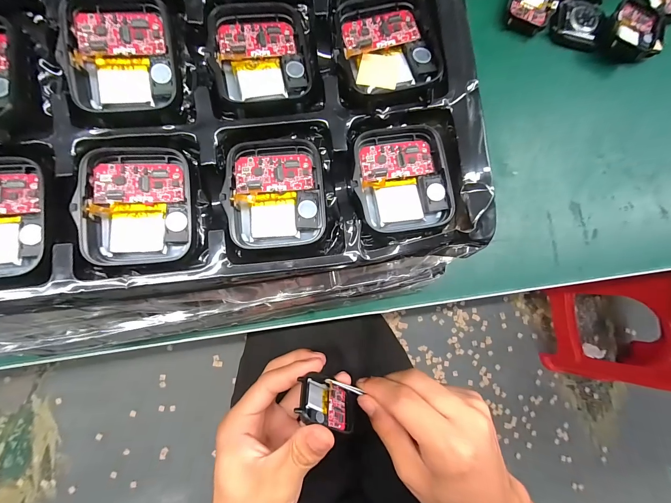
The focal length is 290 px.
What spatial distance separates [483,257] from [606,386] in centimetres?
125.0

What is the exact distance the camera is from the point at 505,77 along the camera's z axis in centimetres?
25.6

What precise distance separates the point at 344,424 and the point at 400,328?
2.514 feet

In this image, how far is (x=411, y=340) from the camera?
0.943 m

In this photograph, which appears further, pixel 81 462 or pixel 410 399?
pixel 81 462

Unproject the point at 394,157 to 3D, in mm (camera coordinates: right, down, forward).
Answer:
(24, -38, 120)

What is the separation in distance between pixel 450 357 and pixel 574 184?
32.80 inches

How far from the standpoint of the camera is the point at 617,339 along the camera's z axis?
105.2 cm

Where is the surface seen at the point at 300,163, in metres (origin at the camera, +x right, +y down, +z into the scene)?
(-0.014, -0.036, 0.118)

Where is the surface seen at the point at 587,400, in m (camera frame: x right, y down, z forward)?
(0.868, 0.512, 1.004)

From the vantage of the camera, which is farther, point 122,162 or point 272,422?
point 272,422

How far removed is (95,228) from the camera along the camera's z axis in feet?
0.350

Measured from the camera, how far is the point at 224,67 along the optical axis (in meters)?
0.119

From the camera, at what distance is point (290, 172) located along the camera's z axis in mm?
117

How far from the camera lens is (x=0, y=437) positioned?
78.0cm

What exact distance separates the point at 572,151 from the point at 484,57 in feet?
0.361

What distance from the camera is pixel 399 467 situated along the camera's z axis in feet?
0.685

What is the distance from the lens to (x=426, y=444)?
0.189m

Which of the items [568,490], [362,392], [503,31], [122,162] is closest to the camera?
[122,162]

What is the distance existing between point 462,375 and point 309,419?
912 mm

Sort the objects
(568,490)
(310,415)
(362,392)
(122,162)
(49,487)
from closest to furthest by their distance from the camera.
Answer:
(122,162), (310,415), (362,392), (49,487), (568,490)

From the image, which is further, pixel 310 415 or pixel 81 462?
pixel 81 462

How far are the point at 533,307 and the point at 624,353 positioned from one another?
1.286 ft
